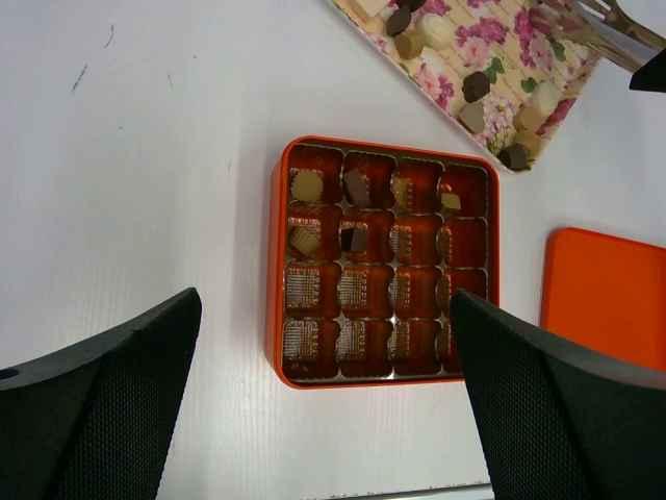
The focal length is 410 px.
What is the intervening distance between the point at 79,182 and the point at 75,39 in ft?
0.36

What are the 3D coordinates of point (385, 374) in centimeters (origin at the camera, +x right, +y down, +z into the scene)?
(3.8, 9.1, 30.4)

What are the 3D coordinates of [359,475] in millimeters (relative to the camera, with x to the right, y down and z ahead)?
(22, 191, 347)

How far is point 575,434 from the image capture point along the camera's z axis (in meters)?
0.07

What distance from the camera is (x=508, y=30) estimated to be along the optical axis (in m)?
0.42

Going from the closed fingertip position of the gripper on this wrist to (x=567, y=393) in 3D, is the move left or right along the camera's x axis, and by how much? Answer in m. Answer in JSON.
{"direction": "right", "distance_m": 0.048}

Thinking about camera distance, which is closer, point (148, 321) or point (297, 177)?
point (148, 321)

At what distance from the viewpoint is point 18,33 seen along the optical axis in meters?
0.29

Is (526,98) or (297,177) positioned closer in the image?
(297,177)

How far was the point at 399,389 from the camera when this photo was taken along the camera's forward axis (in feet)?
1.19

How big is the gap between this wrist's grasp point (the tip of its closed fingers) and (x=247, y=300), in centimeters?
19.2

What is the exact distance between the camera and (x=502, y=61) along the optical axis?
16.22 inches

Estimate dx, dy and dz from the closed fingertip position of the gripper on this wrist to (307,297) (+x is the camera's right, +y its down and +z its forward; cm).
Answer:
(-1.8, 1.8, 18.4)

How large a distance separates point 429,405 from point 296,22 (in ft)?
1.18

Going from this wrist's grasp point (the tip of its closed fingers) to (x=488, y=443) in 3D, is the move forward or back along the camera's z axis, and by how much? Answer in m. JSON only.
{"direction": "back", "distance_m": 0.033}

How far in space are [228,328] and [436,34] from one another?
32.3 cm

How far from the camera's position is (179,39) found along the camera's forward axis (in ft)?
1.06

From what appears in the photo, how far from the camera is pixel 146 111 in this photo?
0.31 metres

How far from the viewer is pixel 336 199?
0.34 metres

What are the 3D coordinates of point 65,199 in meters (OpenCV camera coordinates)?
(-0.196, -0.038, 0.294)

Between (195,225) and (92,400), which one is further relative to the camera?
(195,225)

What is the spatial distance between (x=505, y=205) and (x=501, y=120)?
0.283ft

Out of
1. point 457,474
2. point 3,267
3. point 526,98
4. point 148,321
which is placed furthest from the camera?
point 526,98

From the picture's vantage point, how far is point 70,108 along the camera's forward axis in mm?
299

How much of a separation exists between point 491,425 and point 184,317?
0.10m

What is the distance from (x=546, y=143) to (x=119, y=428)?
1.428 ft

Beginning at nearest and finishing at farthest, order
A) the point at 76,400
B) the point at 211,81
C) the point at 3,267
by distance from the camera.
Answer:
1. the point at 76,400
2. the point at 3,267
3. the point at 211,81
